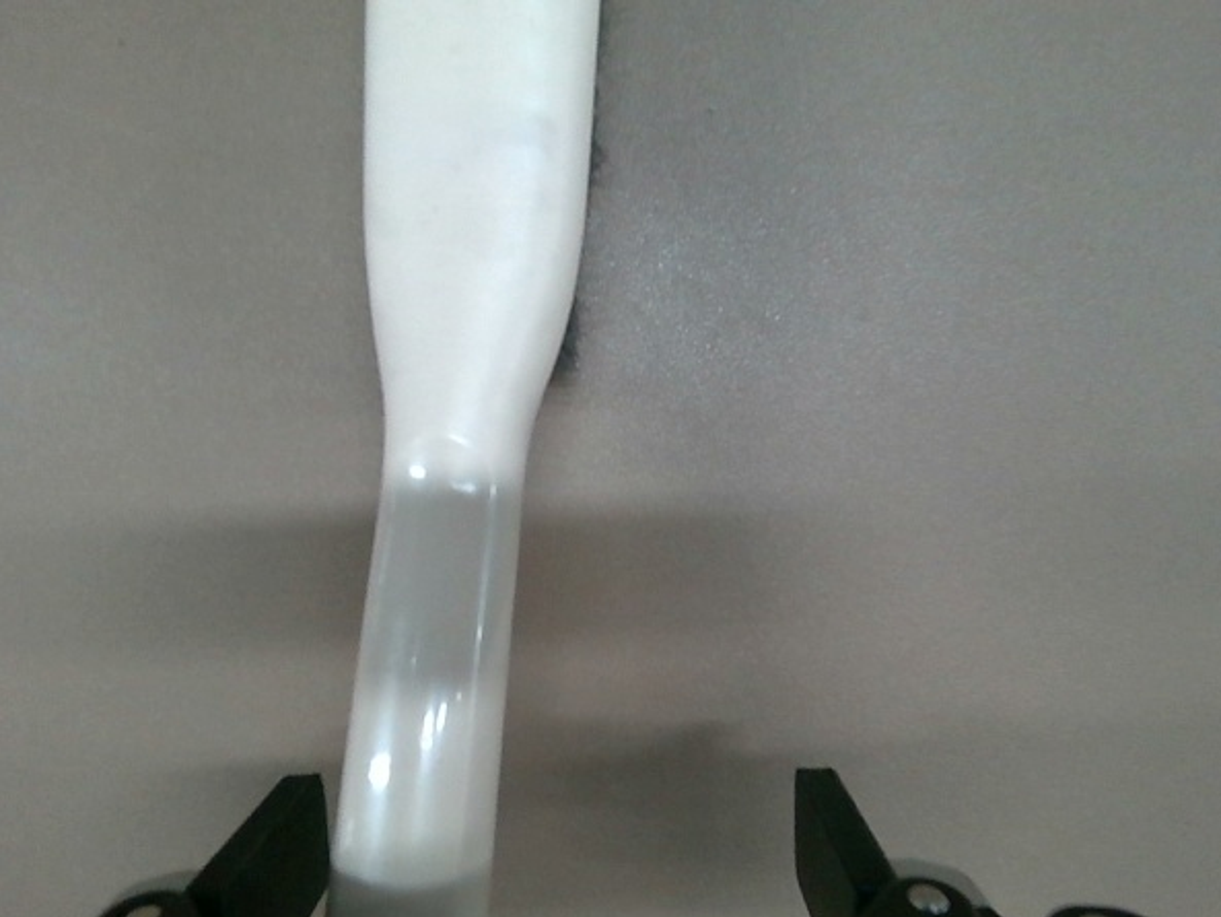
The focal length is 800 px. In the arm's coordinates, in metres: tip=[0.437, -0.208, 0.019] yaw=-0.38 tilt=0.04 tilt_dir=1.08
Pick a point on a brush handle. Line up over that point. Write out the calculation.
Brush handle: at (454, 518)
Where the gripper would land: (567, 744)
Gap right in the image ~ -0.015 m
Gap up in the image ~ 0.059 m
Image right, in the arm's axes = (cos(yaw), sin(yaw)) = (cos(-0.38), sin(-0.38)) = (0.929, -0.371)
Image up, in the arm's axes = (-sin(yaw), cos(yaw)) = (0.371, 0.929)
Move = gap right * image right + gap up * image up = -0.015 * (0.929, -0.371) + 0.059 * (0.371, 0.929) = (0.008, 0.060) m
Goal = tip + move = (0.437, -0.208) + (0.008, 0.060) = (0.445, -0.148) m
Length of the move = sqrt(0.008**2 + 0.060**2) = 0.061 m
Lined up to begin with (within 0.02 m)? 0.061 >= 0.02, so no
